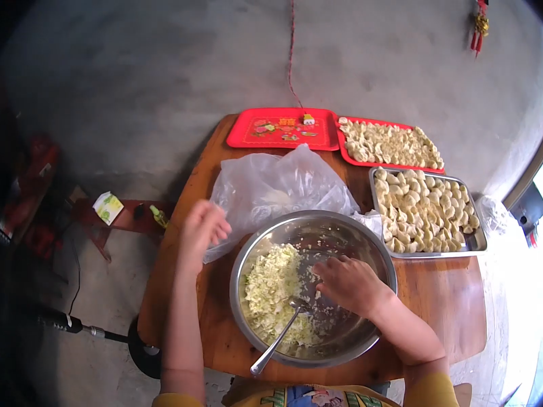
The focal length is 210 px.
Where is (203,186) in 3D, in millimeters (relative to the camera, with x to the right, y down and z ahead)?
(-197, -49, 578)

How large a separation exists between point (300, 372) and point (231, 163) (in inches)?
19.49

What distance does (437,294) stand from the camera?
1.047ft

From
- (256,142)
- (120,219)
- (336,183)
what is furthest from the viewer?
(120,219)

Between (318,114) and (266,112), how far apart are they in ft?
0.66

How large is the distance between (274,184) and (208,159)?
10.47 inches

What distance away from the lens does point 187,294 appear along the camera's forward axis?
28.5cm

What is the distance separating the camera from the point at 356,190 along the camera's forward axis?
522 millimetres

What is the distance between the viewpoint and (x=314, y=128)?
701 millimetres

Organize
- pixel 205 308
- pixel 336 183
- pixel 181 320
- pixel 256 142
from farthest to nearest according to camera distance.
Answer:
pixel 256 142, pixel 336 183, pixel 205 308, pixel 181 320

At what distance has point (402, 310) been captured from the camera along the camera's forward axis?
21.5 cm

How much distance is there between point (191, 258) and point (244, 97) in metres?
0.66

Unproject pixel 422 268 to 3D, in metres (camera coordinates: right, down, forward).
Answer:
(0.334, 0.143, 0.360)

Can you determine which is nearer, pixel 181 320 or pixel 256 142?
pixel 181 320

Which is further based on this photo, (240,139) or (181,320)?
(240,139)

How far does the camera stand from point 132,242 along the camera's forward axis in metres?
1.40

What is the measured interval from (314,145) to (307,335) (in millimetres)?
537

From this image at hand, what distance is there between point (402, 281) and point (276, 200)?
13.09 inches

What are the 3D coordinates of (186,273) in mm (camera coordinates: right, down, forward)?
(-131, 106, 289)

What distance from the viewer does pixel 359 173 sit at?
554 millimetres

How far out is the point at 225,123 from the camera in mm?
757

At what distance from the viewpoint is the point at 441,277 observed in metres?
0.34

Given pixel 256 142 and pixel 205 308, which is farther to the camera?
pixel 256 142
